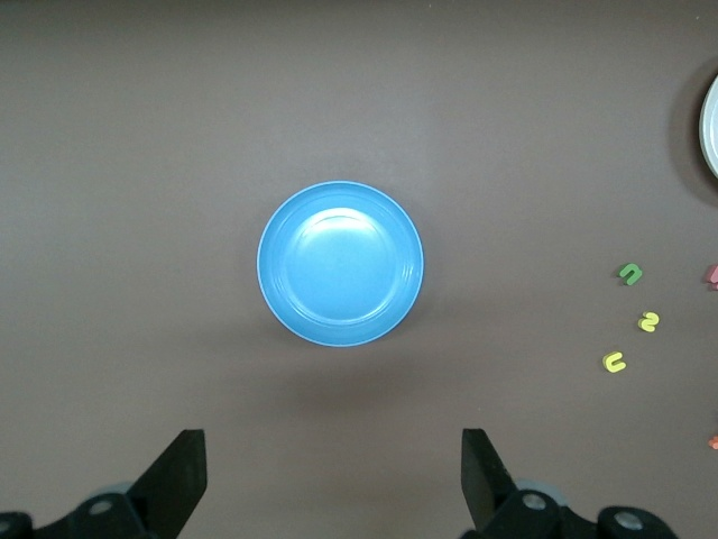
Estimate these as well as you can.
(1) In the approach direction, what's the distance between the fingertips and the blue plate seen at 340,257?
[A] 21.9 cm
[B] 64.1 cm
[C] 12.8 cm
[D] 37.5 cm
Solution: D
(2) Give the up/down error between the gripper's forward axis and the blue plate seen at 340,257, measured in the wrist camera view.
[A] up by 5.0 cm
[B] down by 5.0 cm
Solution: A
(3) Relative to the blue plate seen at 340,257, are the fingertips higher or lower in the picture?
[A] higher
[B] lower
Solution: B
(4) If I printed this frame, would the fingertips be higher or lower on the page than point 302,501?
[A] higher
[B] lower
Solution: A
